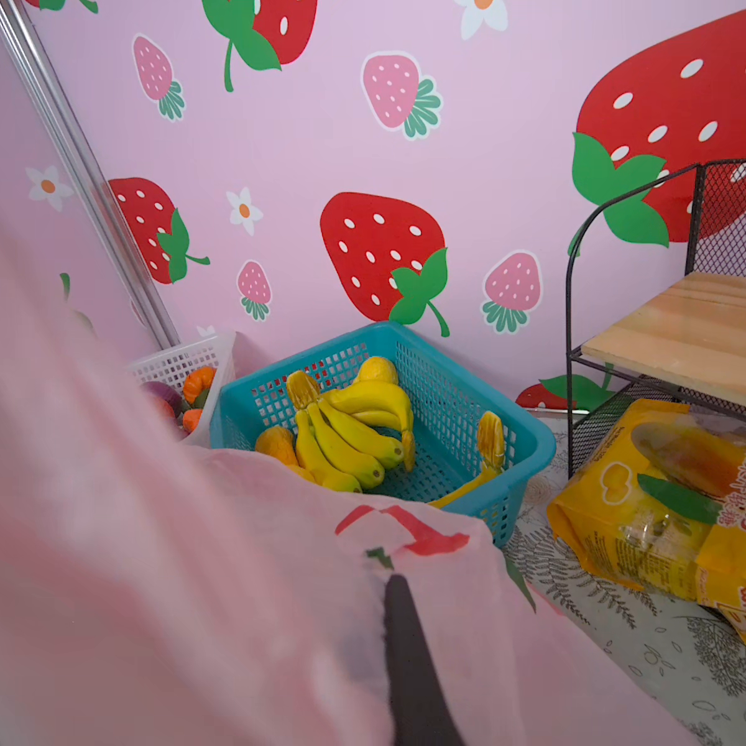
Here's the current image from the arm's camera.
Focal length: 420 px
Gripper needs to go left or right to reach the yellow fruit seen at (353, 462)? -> left
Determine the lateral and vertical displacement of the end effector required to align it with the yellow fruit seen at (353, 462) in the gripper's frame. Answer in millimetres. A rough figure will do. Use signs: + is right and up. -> (-30, -193)
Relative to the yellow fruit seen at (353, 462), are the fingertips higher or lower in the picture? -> lower
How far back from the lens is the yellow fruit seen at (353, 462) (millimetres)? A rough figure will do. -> 433
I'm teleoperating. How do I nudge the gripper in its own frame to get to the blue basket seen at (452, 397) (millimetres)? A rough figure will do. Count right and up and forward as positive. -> (+75, -143, +320)
